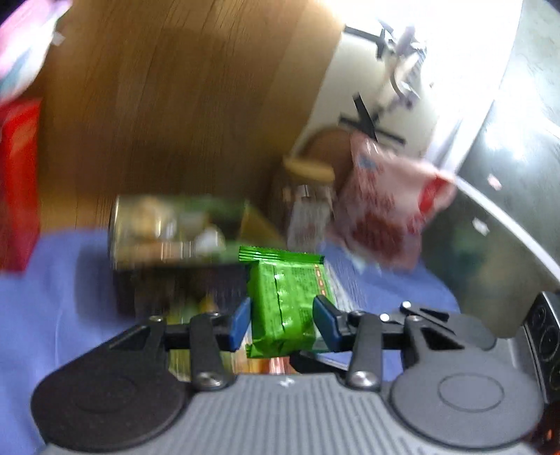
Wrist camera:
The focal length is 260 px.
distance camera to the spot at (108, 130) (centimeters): 27.6
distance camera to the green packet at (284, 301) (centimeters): 15.7
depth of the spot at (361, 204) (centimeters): 49.5
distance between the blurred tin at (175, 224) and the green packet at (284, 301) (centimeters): 24.4
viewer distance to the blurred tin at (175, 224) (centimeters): 33.9
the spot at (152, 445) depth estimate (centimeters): 3.6
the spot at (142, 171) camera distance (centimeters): 34.2
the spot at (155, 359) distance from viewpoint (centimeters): 6.5
